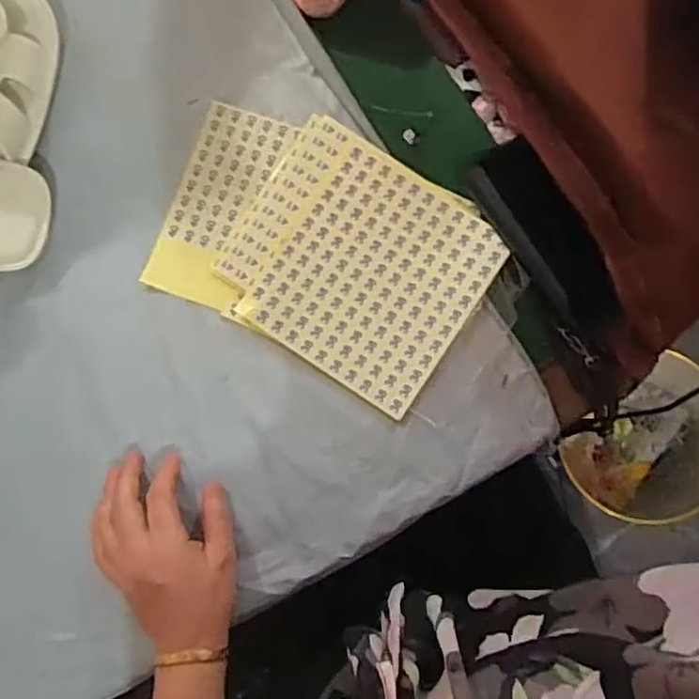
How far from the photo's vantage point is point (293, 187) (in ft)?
1.792

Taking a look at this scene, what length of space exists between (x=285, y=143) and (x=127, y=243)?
15.6 centimetres

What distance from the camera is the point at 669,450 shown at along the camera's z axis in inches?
38.04

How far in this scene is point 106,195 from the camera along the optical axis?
0.551 metres

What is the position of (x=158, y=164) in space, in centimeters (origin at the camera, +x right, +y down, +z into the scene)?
(-16.0, -15.5, 55.6)

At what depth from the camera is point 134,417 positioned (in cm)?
52.5

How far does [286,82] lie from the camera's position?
0.571 m

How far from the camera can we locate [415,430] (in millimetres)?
510

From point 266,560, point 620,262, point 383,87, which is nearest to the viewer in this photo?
point 620,262

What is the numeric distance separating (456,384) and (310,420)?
117mm

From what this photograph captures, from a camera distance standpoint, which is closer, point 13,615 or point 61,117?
point 13,615

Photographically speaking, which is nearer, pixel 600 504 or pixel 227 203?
pixel 227 203

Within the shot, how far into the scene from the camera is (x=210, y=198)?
21.87 inches

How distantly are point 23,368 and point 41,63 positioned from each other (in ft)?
0.836

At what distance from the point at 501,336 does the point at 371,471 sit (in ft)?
0.475

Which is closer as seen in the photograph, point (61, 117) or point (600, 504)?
point (61, 117)

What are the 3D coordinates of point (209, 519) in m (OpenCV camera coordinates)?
(-0.105, 0.127, 0.496)

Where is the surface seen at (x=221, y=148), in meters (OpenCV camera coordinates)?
(-0.108, -0.170, 0.560)

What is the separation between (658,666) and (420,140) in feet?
1.364

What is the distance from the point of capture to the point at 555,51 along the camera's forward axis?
18.61 inches

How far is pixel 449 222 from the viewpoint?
0.530 m

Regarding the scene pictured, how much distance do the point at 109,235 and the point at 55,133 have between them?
106 millimetres

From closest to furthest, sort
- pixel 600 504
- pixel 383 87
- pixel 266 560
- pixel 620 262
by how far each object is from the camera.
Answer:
pixel 620 262 < pixel 266 560 < pixel 383 87 < pixel 600 504
